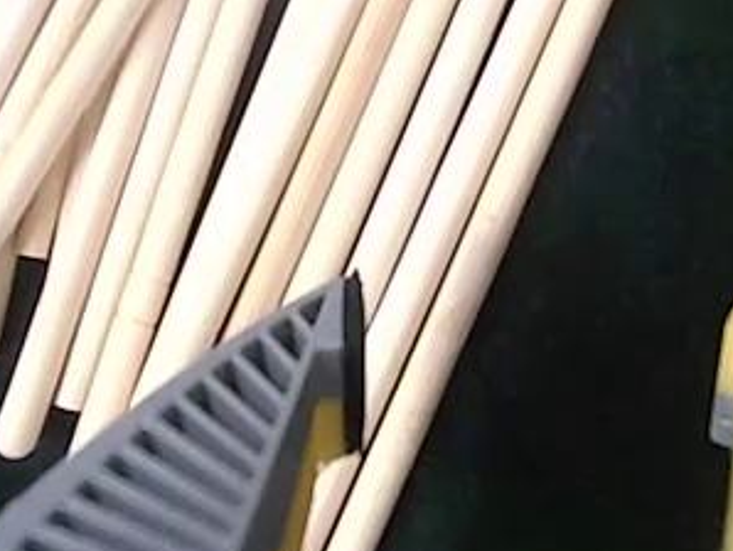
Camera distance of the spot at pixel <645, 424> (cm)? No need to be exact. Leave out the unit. 14
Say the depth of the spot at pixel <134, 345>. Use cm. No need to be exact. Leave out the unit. 16
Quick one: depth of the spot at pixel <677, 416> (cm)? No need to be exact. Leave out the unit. 14
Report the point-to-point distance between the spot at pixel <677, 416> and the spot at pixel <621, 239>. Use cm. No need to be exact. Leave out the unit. 2
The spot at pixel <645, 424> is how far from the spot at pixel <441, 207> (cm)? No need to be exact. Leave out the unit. 4
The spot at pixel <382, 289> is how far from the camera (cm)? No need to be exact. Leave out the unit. 15
